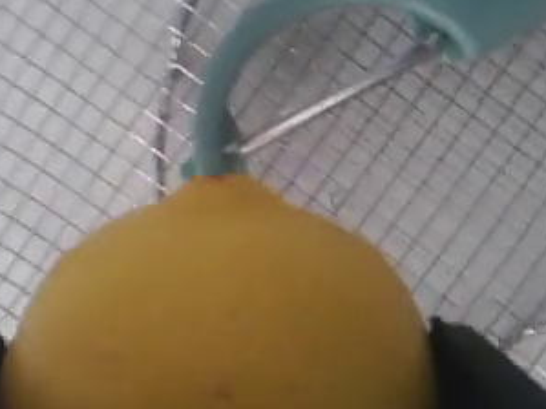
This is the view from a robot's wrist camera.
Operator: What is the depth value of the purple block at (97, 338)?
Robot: There isn't a purple block in this view.
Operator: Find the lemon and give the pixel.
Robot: (218, 391)
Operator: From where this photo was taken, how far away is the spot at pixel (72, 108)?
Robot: 20 centimetres
